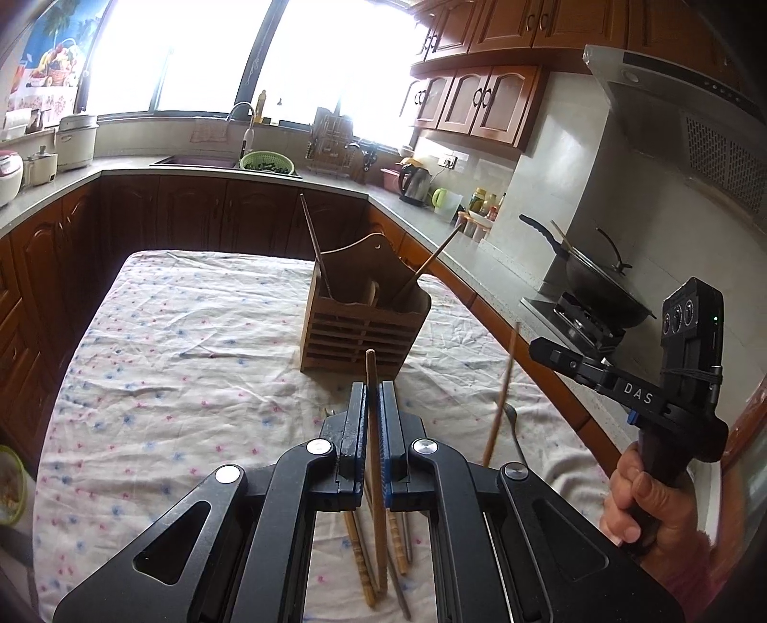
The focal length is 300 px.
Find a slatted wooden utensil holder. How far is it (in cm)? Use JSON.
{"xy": [342, 327], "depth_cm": 36.0}
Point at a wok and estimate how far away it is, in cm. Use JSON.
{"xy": [598, 288], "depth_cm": 59.5}
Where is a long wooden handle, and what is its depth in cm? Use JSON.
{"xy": [353, 531], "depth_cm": 22.2}
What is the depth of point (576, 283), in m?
0.68
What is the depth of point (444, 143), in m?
1.74
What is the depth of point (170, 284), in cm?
44.1
